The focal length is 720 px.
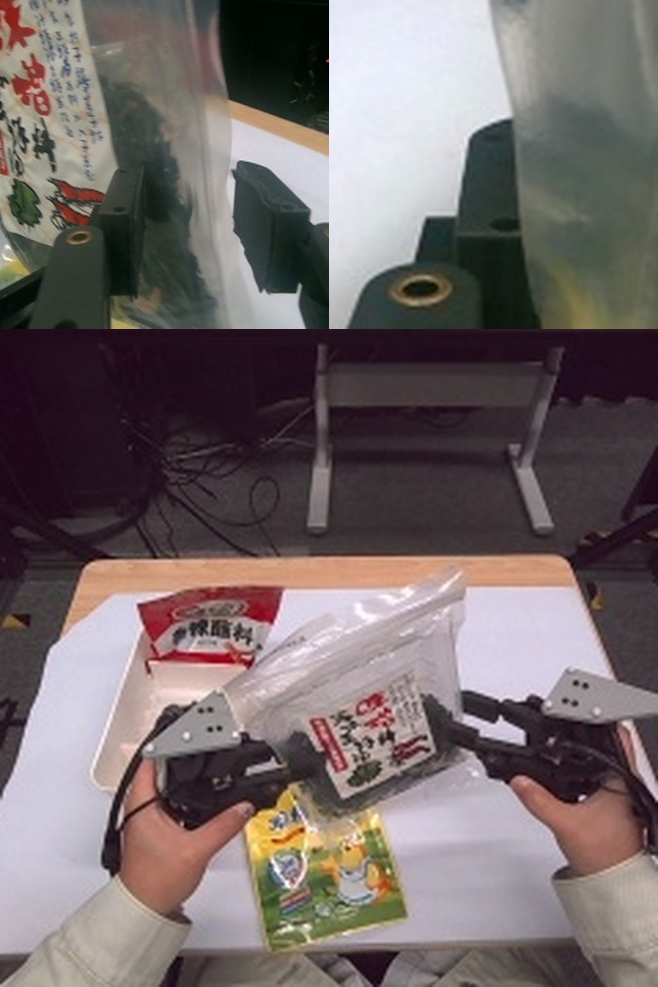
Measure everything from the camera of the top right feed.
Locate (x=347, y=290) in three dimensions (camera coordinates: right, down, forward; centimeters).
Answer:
(-6.4, 5.6, 31.9)

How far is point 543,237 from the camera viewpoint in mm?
82

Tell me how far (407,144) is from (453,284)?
335mm

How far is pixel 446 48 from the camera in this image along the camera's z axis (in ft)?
1.653

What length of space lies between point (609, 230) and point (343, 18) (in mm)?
466

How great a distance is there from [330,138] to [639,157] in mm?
346

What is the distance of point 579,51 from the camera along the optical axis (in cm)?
7.3

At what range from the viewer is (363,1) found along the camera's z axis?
541 mm

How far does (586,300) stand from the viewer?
83 millimetres

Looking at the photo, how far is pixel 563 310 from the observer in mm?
84

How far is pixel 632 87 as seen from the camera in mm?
72

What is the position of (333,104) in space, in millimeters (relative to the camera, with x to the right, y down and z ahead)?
(-92, -34, 430)

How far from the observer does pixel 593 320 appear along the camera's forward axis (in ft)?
0.274

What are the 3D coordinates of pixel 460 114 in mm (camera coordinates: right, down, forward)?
(-19, -29, 440)

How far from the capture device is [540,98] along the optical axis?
77 mm

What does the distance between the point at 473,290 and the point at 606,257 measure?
15 millimetres

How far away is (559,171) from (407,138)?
0.340m
